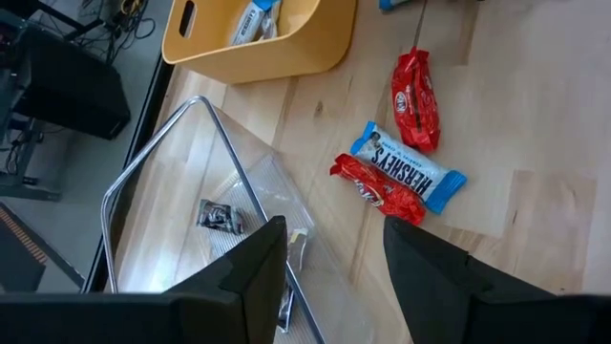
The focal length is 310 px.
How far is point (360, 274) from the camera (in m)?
0.249
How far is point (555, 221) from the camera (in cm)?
19.4
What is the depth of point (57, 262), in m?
2.217
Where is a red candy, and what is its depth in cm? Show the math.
Pixel: (395, 200)
Edges: (336, 163), (422, 217)
Span in pixels = √((422 − 336)² + (217 − 163)²) = 102 px
Real span ≈ 8.1 cm
Depth = focal length × real span ÷ span in pixels = 310 × 8.1 ÷ 102 = 24.6 cm
